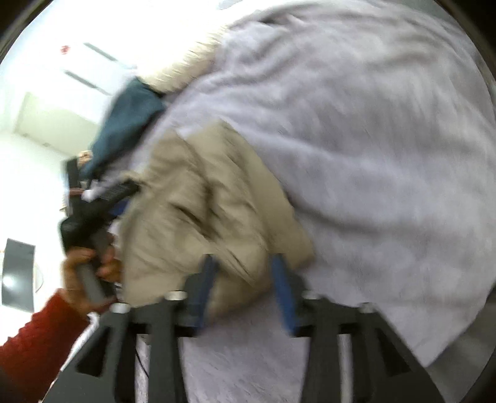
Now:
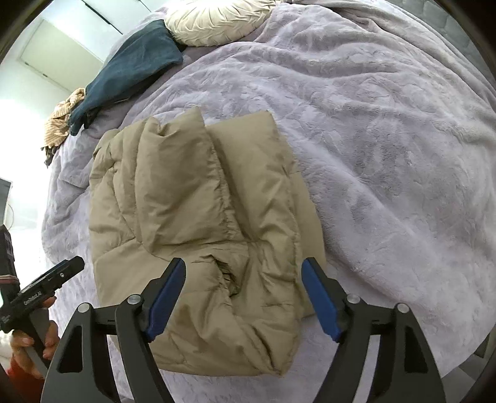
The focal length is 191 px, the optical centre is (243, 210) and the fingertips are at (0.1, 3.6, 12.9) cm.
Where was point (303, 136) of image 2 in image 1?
[259, 130]
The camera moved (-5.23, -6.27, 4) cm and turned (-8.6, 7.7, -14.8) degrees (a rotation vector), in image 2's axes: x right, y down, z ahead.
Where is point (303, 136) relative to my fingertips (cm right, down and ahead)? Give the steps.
In image 1: (259, 130)
Lens distortion: too large to triangulate
Estimated depth: about 22.7 cm
Right of the camera: about 7.9 cm
Down from the camera: about -9.7 cm
Offset = (right, down, depth) - fingertips = (7.9, -9.7, 22.7) - (0.1, 3.6, 12.9) = (7.8, -13.3, 9.8) cm
If I closed now, would that point be between the fingertips? no
